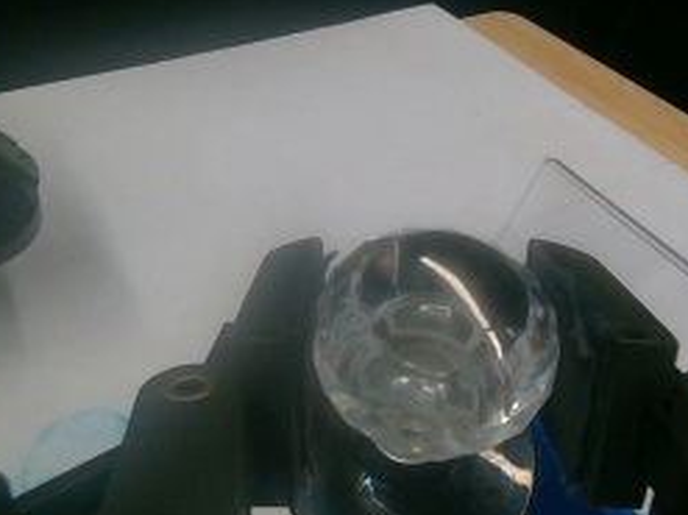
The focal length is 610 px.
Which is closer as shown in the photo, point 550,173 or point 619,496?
point 619,496

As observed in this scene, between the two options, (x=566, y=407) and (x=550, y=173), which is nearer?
(x=566, y=407)

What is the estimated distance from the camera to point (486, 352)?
0.08 m

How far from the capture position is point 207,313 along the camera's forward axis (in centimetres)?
29.6

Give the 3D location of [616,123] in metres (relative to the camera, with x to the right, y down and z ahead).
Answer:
(0.214, -0.105, 0.466)

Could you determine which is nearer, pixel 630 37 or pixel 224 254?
pixel 224 254

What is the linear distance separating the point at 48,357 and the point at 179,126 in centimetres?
18.8

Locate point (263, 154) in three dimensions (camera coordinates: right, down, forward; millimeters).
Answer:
(-51, -65, 389)

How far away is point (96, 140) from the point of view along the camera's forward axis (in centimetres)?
39.3

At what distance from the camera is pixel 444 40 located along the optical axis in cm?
51.4

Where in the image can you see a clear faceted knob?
(433, 343)

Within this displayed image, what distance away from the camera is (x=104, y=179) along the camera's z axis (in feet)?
1.20

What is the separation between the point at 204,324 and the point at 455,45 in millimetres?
341

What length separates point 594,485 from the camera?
80 millimetres

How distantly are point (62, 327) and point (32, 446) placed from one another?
0.201ft

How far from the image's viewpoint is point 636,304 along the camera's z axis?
3.27 inches

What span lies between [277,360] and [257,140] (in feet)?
1.11

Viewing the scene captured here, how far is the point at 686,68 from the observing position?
1416 mm
